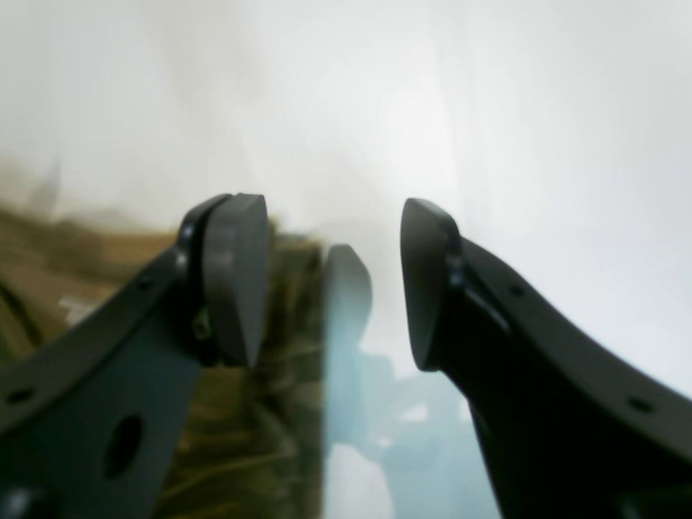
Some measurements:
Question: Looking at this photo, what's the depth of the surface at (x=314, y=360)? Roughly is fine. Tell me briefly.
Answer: About 0.19 m.

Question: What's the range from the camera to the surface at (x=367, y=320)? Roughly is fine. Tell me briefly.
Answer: 0.18 m from the camera.

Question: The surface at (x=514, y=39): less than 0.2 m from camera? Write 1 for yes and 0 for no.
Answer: 1

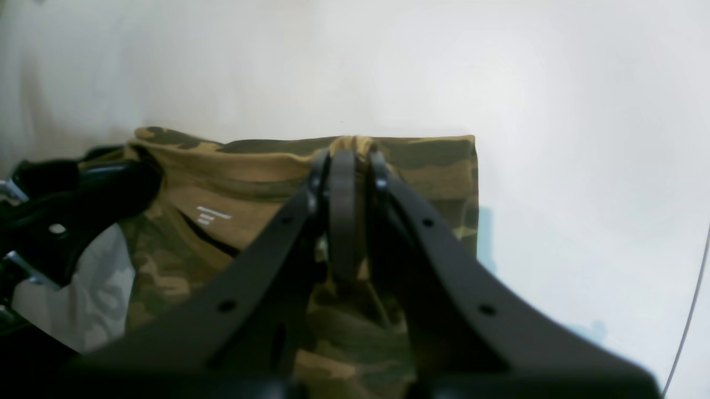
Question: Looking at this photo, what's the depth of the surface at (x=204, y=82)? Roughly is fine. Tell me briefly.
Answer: About 0.21 m.

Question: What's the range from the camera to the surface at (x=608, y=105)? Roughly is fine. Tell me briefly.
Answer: 0.13 m from the camera.

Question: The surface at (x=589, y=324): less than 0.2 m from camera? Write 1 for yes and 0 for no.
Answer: 1

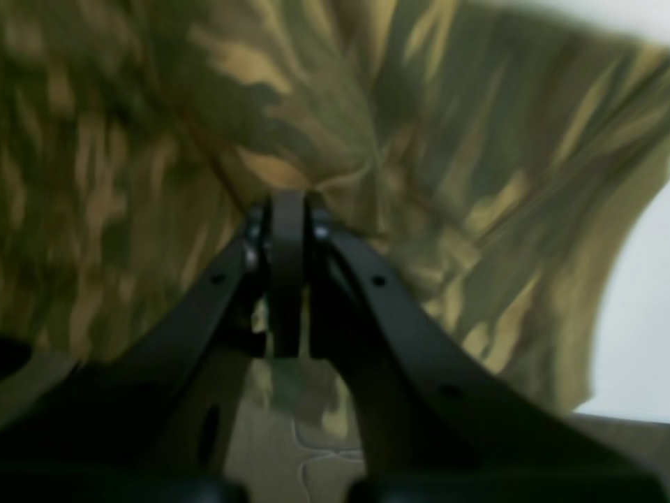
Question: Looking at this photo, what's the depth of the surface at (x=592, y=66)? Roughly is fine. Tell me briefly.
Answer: About 0.18 m.

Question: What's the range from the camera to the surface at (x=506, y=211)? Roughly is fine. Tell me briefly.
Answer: 0.20 m from the camera.

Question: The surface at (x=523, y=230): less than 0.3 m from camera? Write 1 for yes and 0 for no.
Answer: 1

